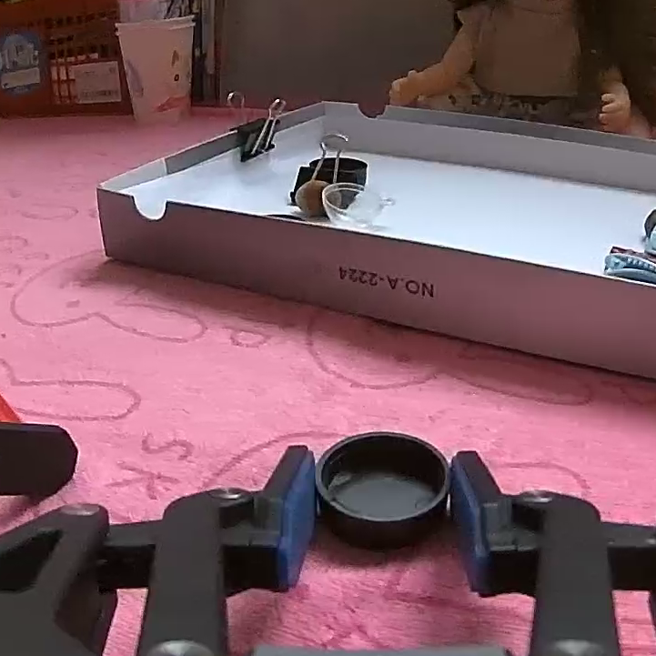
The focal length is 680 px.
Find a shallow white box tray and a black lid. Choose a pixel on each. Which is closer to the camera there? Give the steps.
Shallow white box tray: at (502, 224), depth ≈ 34.7 cm
Black lid: at (380, 483), depth ≈ 15.6 cm
Depths: 15.6 < 34.7
Closer to the camera: black lid
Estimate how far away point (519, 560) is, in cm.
9.8
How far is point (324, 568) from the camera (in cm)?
15.0
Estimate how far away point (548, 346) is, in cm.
23.0
